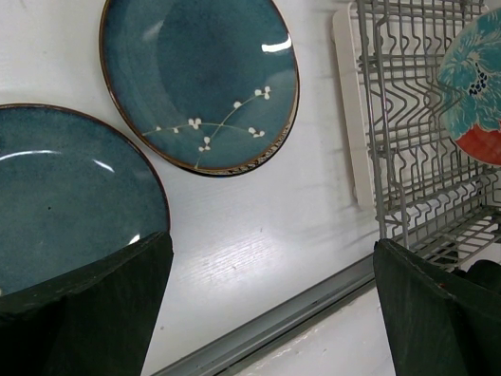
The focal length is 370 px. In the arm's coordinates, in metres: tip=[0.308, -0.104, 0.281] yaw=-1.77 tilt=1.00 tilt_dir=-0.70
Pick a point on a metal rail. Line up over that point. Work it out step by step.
Metal rail: pixel (267, 334)
Spot straight below the gripper: (118, 206)
Gap right in the picture ≈ 0.191 m
Gap up in the picture ≈ -0.181 m
Picture right, in the arm's axes = (cos(yaw), sin(yaw)) = (cos(-1.77), sin(-1.77)) = (-0.198, -0.980)
Picture up, in the arm's axes = (-sin(yaw), cos(yaw)) = (0.980, -0.198)
Move = gap right × picture right + gap up × picture up = 0.191 × (-0.198, -0.980) + (-0.181) × (0.980, -0.198) = (-0.215, -0.151) m
New position = tip + move = (0.308, -0.104) + (-0.215, -0.151) = (0.093, -0.255) m
Distance to move = √((-0.215)² + (-0.151)²) = 0.263 m
Already lined up (within 0.02 m)? 0.263 ≥ 0.02, so no
